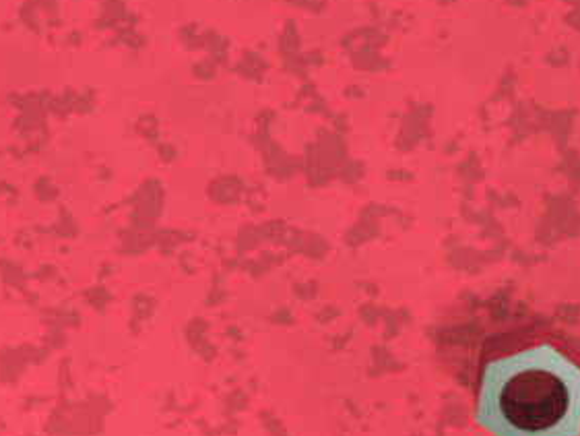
How far would I have to move to get from the nut near (541, 414) to the spot at (568, 364) in a straight line? Answer in centimeters. Reply in plain English.
The nut near (541, 414) and the spot at (568, 364) are 1.2 cm apart.
Say the depth of the nut near (541, 414). Answer in centimeters. Reply in plain English.
The nut near (541, 414) appears at a camera distance of 17.4 cm.
Camera distance of the spot at (316, 50)? Answer in centimeters. Reply in plain English.
The range from the camera to the spot at (316, 50) is 16.2 cm.
What's the z-distance of the spot at (568, 364) from the camera? Answer in centimeters. Reply in plain English.
Measured from the camera, the spot at (568, 364) is 16.6 cm away.
How far into the scene is the spot at (11, 133), counting from the camera? Answer in centimeters. Reply in plain English.
From the look of it, the spot at (11, 133) is 17.0 cm from the camera.
Let me check the distance from the spot at (11, 133) to the spot at (316, 50). Answer in centimeters. Reply in plain English.
The spot at (11, 133) and the spot at (316, 50) are 4.6 cm apart.
